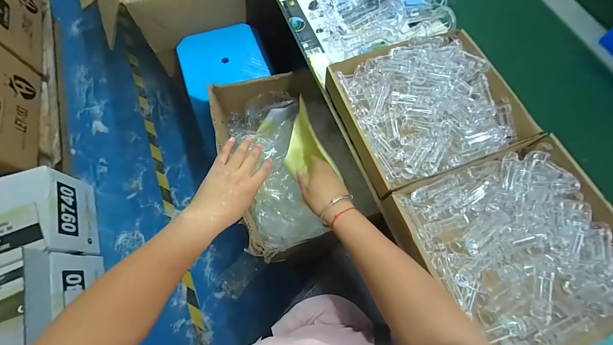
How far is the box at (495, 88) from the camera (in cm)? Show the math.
Edge pixels: (347, 136), (500, 74)
True span ≈ 31.3 cm
Span in pixels = √((500 - 347)² + (136 - 74)²) = 165 px
Focal length ≈ 270 px
Distance = focal length × true span / span in pixels = 270 × 31.3 / 165 = 51.2 cm
